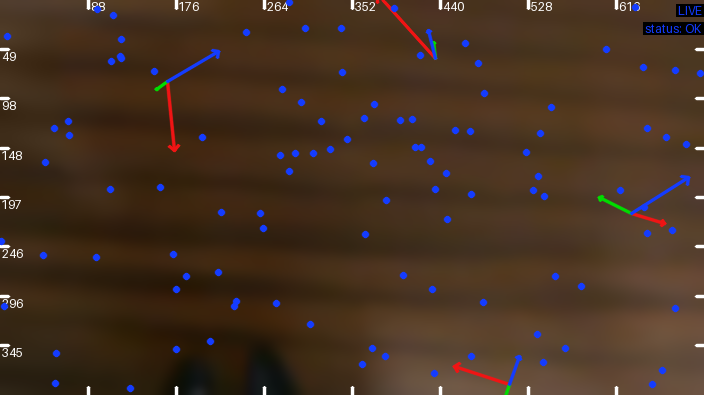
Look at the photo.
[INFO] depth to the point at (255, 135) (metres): 0.096
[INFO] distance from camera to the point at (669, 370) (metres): 0.115
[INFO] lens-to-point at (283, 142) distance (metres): 0.097
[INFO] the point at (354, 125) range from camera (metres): 0.099
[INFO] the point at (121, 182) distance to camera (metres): 0.092
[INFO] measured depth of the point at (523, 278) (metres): 0.107
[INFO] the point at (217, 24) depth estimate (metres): 0.093
